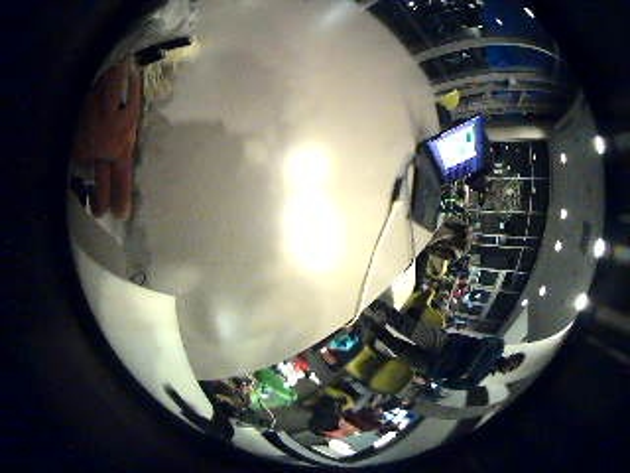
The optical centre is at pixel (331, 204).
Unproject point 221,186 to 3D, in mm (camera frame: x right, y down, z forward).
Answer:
(-108, -11, 120)

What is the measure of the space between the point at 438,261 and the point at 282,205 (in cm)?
337.5

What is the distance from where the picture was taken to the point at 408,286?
4.246 ft

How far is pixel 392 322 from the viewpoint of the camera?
82.3cm

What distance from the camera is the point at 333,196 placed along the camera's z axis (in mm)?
211

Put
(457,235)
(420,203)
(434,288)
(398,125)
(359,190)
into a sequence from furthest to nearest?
(434,288), (457,235), (420,203), (398,125), (359,190)

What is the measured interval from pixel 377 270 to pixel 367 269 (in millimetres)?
40

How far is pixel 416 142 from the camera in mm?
437

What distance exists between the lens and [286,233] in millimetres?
165

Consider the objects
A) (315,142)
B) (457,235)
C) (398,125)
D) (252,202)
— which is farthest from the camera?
(457,235)

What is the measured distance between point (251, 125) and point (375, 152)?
222mm

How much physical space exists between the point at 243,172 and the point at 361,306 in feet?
1.024

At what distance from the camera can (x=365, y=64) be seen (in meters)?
0.265

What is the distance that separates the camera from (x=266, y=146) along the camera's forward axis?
148mm

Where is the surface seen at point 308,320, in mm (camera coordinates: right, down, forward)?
(-39, 185, 180)

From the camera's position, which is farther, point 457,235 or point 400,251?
point 457,235

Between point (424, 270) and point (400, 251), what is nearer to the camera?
point (400, 251)

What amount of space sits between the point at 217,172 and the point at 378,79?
39.7cm

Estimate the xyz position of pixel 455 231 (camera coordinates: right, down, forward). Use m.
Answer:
(1.141, 0.316, 1.106)

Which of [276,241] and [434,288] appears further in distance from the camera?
[434,288]

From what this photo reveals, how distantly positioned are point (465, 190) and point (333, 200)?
170.8cm

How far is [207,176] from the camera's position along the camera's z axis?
111 millimetres

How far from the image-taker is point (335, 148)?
21.2cm
